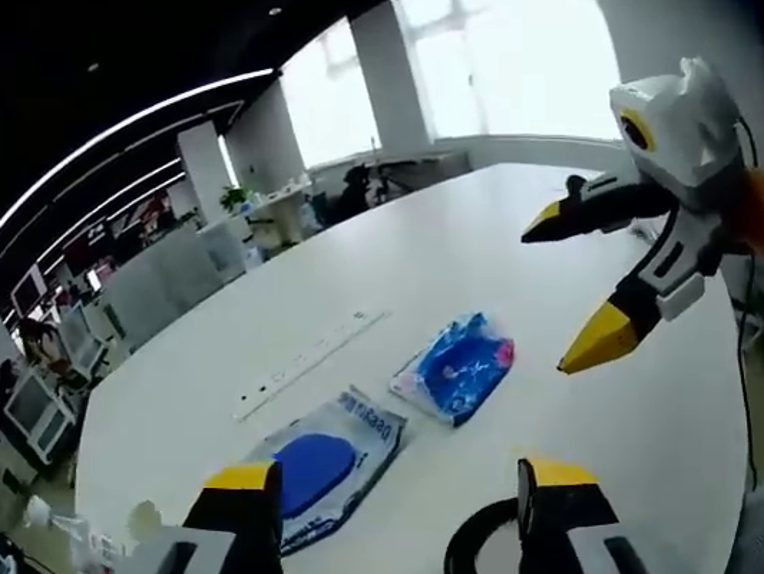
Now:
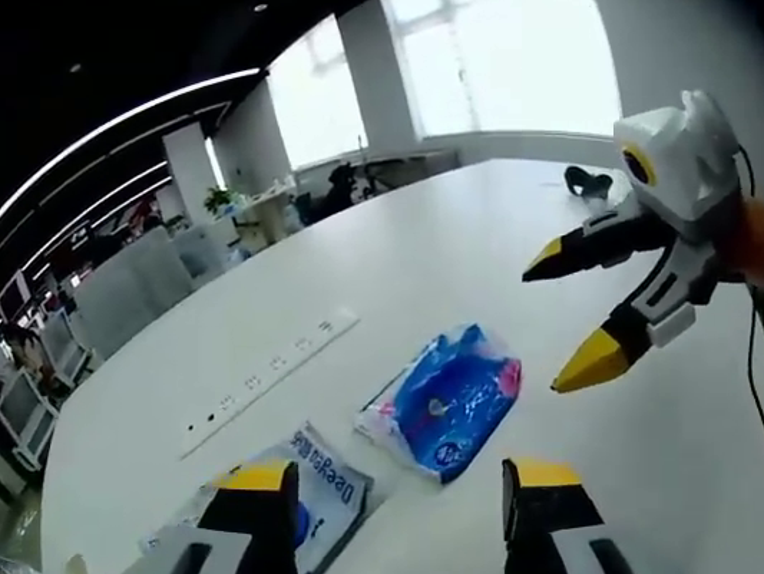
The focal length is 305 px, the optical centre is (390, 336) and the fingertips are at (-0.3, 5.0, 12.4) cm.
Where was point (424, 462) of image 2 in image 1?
[443, 409]
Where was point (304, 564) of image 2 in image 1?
[351, 489]
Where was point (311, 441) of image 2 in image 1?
[356, 398]
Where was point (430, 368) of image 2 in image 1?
[446, 344]
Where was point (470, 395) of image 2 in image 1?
[476, 365]
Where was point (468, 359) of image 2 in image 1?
[473, 340]
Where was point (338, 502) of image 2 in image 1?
[379, 440]
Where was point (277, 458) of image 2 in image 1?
[326, 415]
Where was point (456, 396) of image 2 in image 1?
[465, 365]
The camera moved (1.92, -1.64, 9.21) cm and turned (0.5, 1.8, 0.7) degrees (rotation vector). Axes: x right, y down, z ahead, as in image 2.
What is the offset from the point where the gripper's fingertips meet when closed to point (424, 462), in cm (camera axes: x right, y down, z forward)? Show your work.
Match in image 1: (443, 409)
Lens distortion: too large to triangulate
Depth ≈ 21.2 cm
Right of the camera ≈ 2.5 cm
Down from the camera ≈ 9.3 cm
From the fingertips = (right, down, depth) - fingertips = (2.5, 9.3, 21.2) - (-0.3, 5.0, 12.4) = (2.8, 4.3, 8.8) cm
Would closing now pinch that exact spot? no
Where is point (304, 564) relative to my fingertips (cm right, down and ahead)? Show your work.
Match in image 1: (351, 489)
Lens distortion: too large to triangulate
Depth ≈ 16.2 cm
Right of the camera ≈ -6.0 cm
Down from the camera ≈ 15.9 cm
From the fingertips = (right, down, depth) - fingertips = (-6.0, 15.9, 16.2) - (-0.3, 5.0, 12.4) = (-5.7, 10.9, 3.8) cm
Would closing now pinch that exact spot? no
